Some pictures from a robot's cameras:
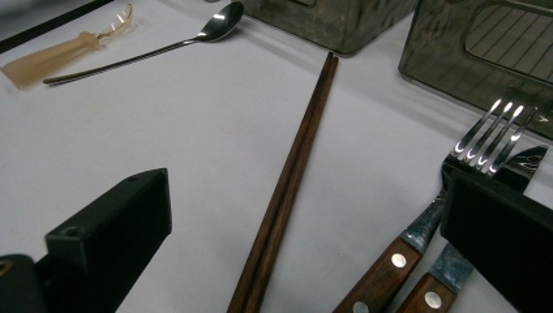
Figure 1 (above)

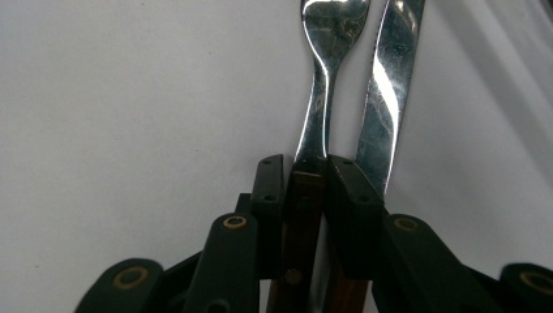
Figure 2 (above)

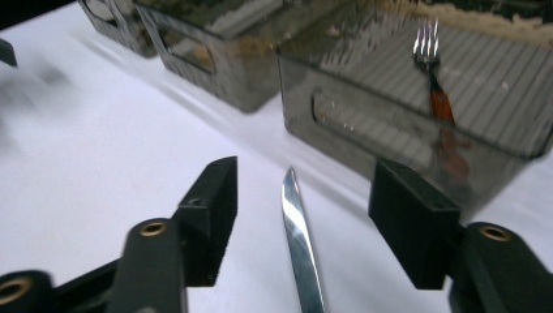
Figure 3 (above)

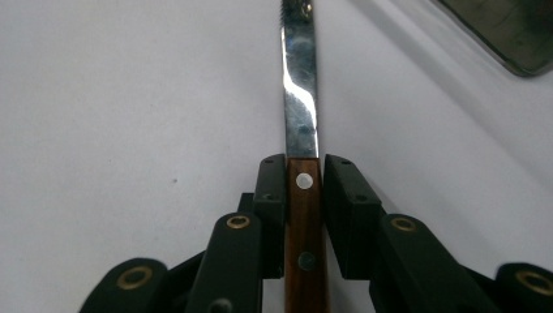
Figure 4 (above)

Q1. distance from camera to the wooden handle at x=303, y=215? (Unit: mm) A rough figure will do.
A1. 89 mm

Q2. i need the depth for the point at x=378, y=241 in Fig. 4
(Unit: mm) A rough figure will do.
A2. 67 mm

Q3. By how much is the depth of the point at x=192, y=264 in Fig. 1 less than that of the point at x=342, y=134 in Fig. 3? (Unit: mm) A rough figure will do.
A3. 59 mm

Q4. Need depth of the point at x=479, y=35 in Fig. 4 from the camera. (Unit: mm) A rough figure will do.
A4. 124 mm

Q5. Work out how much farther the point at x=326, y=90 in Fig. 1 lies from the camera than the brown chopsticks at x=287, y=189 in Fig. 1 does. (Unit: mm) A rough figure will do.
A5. 47 mm

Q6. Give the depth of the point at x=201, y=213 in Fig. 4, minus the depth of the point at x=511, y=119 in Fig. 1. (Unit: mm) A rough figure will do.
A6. -49 mm

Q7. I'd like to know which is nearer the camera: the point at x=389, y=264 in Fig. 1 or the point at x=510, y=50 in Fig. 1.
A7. The point at x=389, y=264 in Fig. 1

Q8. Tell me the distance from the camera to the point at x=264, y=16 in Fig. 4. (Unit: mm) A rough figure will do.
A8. 129 mm

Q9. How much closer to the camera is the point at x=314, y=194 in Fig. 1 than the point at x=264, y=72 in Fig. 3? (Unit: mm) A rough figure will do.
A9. 97 mm

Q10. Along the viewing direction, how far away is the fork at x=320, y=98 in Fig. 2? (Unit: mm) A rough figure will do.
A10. 102 mm

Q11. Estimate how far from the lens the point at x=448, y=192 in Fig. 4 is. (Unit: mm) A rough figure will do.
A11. 109 mm

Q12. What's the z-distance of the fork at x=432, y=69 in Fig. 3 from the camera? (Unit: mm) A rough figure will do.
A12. 276 mm

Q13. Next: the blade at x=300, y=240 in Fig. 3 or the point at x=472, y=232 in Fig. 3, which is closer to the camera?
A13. The point at x=472, y=232 in Fig. 3

